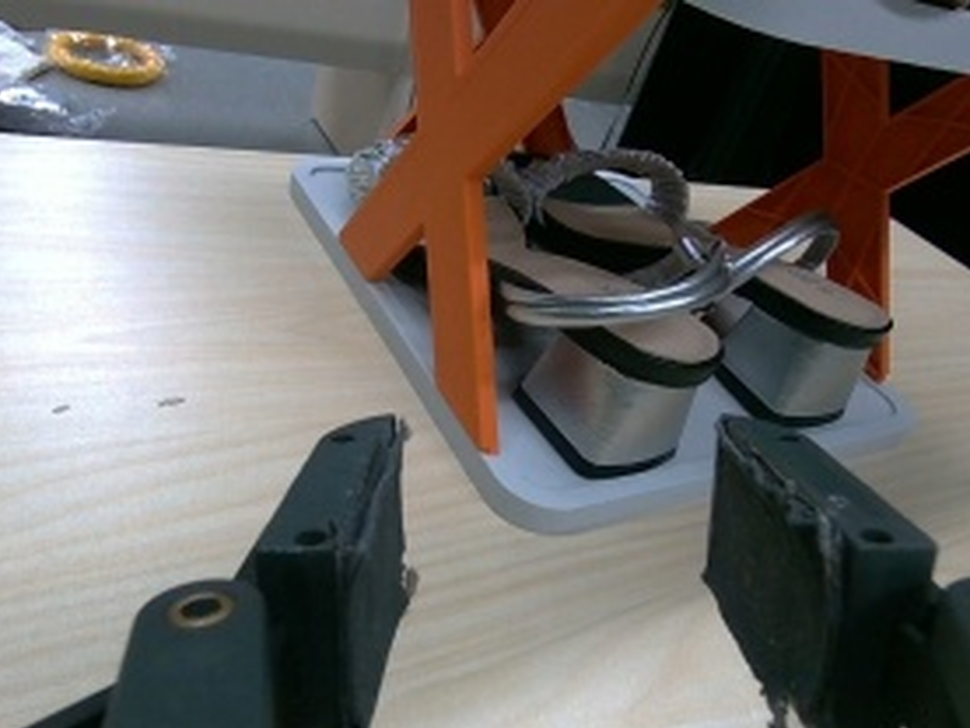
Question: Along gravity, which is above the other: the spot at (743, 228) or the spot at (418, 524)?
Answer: The spot at (743, 228)

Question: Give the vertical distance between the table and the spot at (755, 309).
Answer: About 4.7 cm

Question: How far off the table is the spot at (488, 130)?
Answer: About 10.3 cm

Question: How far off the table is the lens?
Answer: About 18.0 cm

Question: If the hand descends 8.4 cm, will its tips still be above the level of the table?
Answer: Yes

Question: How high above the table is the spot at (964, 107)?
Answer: About 13.5 cm

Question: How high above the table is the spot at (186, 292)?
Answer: About 0.0 cm

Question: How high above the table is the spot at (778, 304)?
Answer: About 5.6 cm

